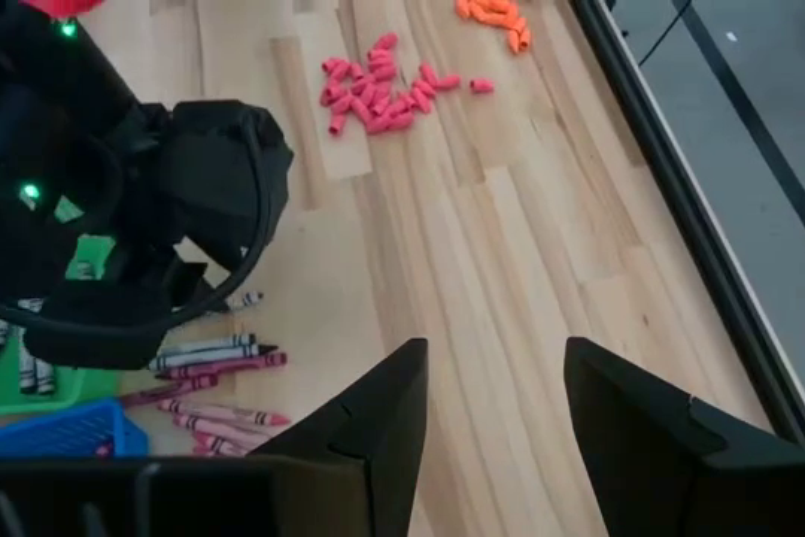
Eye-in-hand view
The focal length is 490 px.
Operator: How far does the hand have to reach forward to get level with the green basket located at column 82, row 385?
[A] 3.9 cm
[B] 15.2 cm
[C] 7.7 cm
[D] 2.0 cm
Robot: B
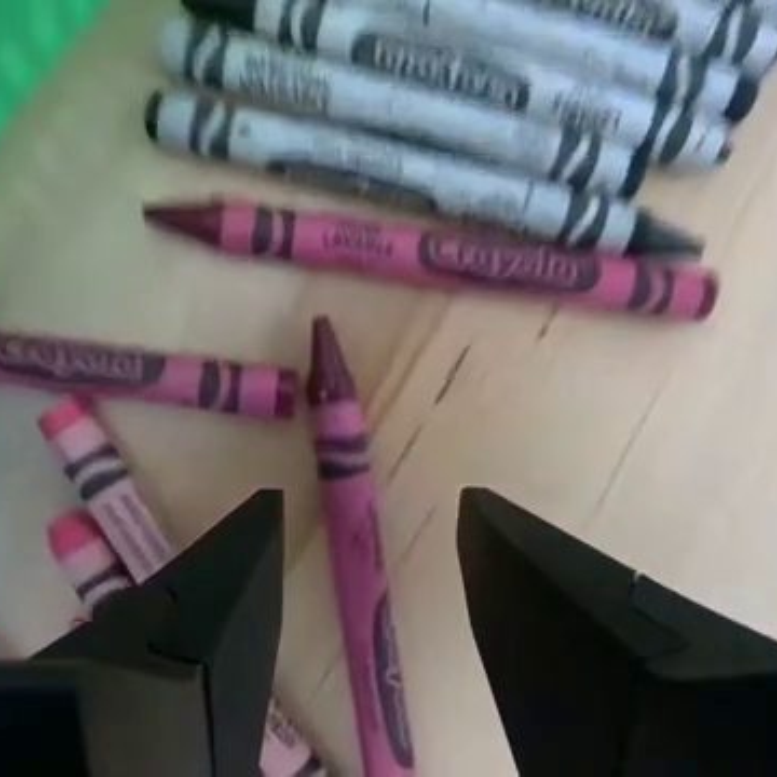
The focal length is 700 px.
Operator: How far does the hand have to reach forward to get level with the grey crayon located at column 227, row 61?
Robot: 2.5 cm
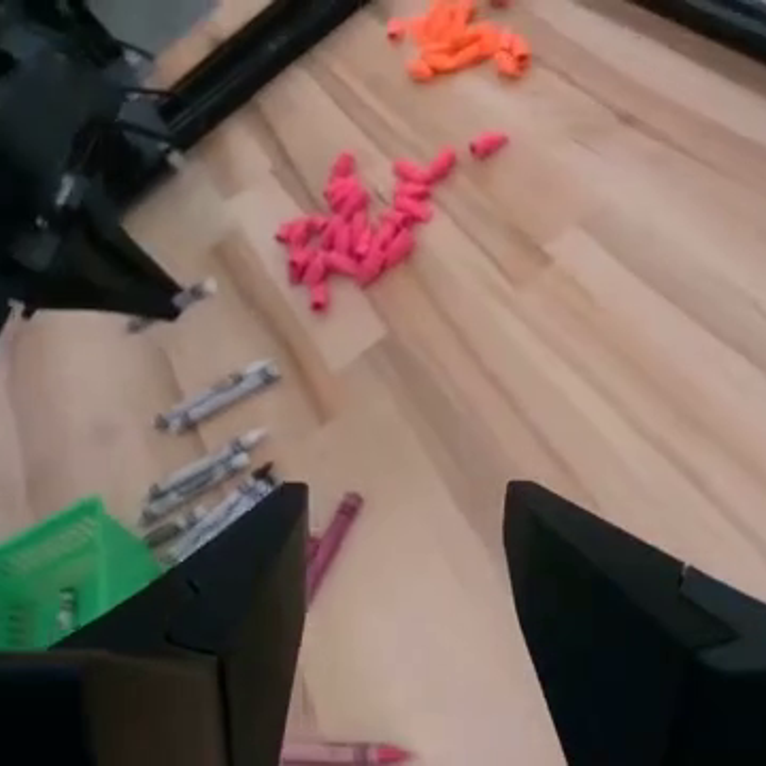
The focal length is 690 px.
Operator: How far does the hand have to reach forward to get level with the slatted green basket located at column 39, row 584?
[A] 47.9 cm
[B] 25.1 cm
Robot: B
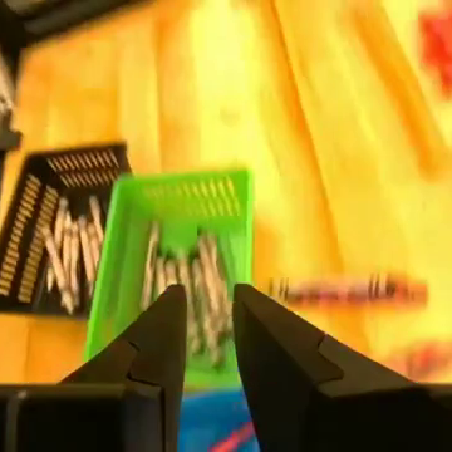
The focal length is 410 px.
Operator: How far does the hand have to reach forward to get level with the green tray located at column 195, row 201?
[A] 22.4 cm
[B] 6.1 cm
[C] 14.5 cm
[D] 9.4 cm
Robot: A
